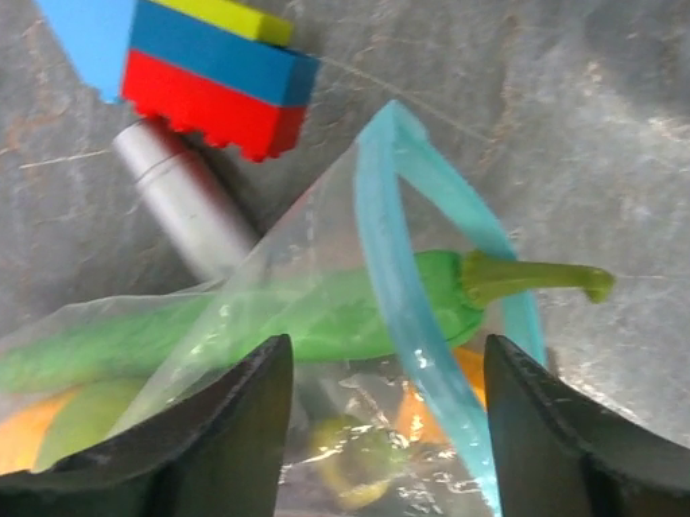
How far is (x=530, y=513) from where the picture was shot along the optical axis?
97 millimetres

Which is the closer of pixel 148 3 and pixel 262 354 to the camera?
pixel 262 354

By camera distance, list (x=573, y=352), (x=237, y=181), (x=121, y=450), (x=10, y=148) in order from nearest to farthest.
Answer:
1. (x=121, y=450)
2. (x=573, y=352)
3. (x=237, y=181)
4. (x=10, y=148)

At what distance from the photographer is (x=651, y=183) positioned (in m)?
0.217

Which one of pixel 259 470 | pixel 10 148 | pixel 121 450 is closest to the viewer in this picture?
pixel 121 450

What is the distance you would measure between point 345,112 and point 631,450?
0.639 ft

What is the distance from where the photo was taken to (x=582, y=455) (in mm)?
71

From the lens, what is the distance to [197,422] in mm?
90

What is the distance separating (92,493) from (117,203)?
25.2cm

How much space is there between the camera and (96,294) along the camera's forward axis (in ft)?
0.994

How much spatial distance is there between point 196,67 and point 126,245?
4.17 inches

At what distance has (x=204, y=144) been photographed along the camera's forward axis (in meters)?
0.264

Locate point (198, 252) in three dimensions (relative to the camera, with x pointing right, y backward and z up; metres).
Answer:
(-0.060, -0.247, 0.002)

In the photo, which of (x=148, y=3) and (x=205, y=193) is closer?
(x=148, y=3)

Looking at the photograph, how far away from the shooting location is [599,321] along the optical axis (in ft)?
0.775

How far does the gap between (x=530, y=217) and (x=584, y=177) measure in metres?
0.026

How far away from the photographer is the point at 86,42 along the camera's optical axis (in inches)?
9.16

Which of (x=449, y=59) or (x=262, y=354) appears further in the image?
(x=449, y=59)

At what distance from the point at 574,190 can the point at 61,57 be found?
0.231 m

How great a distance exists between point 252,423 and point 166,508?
3.9 centimetres

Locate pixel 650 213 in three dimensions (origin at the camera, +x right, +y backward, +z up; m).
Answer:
(0.120, -0.220, 0.018)

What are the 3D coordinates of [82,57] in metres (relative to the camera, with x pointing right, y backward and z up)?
(-0.100, -0.235, 0.077)

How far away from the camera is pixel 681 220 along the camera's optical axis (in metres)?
0.217
